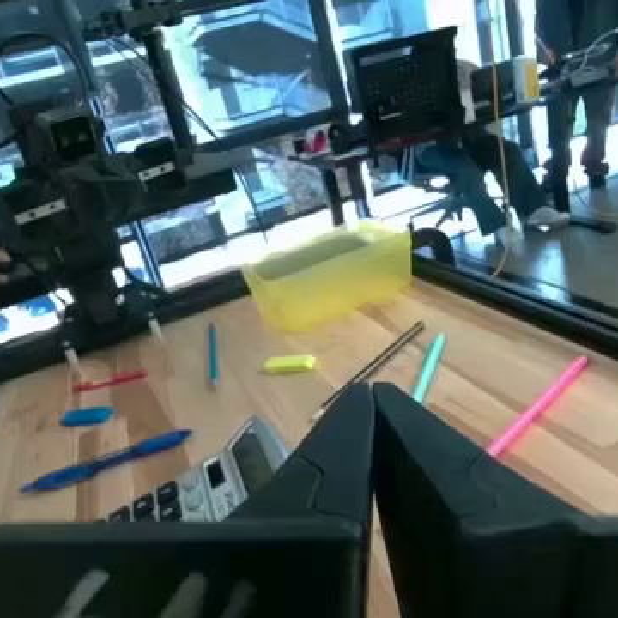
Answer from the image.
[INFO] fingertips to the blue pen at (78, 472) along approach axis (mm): 283
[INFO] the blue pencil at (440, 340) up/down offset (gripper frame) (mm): 151 down
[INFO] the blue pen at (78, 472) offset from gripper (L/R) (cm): 21.3 left
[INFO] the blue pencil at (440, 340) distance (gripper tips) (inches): 16.3
